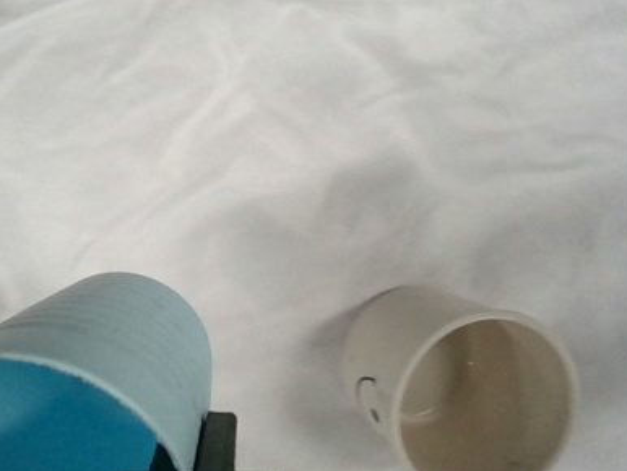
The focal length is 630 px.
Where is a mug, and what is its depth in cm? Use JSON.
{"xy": [470, 388], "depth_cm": 36.6}
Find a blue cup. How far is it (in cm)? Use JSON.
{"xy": [39, 413], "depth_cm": 20.0}
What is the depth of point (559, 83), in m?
0.359
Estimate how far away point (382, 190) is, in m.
0.354
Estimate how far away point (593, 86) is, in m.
0.362
